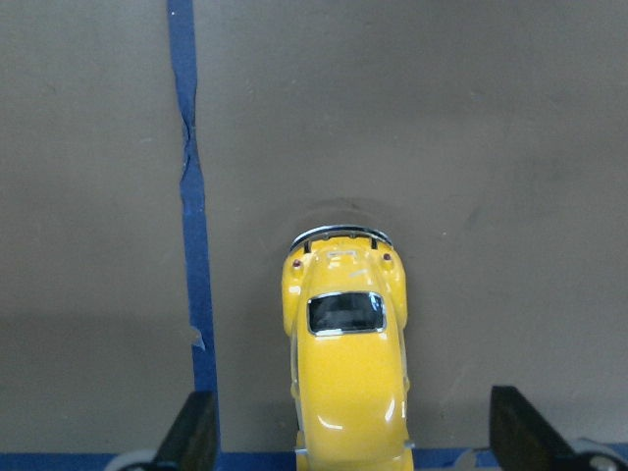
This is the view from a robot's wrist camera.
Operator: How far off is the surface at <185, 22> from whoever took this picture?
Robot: 17.7 cm.
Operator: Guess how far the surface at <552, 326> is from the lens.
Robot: 19.4 cm.
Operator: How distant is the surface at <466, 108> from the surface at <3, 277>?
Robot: 20.6 cm.
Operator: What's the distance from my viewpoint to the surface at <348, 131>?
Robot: 18.3 cm.
